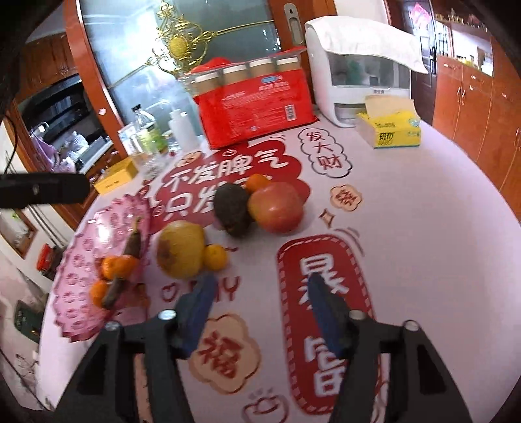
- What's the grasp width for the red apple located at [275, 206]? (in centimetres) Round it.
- Looks like 6 cm.
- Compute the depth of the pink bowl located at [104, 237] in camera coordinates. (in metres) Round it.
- About 0.31 m from the camera.
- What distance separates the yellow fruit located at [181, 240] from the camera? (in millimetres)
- 208 mm or so.
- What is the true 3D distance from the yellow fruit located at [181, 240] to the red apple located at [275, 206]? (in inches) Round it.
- The distance is about 4 in.
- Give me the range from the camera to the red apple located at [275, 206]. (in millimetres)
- Roughly 224 mm from the viewpoint.
